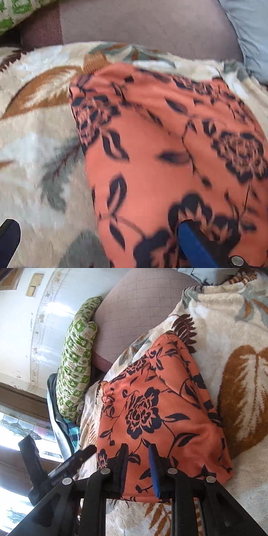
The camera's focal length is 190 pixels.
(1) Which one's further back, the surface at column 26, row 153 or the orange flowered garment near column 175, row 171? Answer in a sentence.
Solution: I think the surface at column 26, row 153.
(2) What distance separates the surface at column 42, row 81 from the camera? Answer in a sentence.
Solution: It's roughly 10.5 inches from the lens.
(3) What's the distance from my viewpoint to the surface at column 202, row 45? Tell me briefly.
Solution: 16.7 inches.
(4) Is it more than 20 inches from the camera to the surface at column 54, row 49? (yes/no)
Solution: no
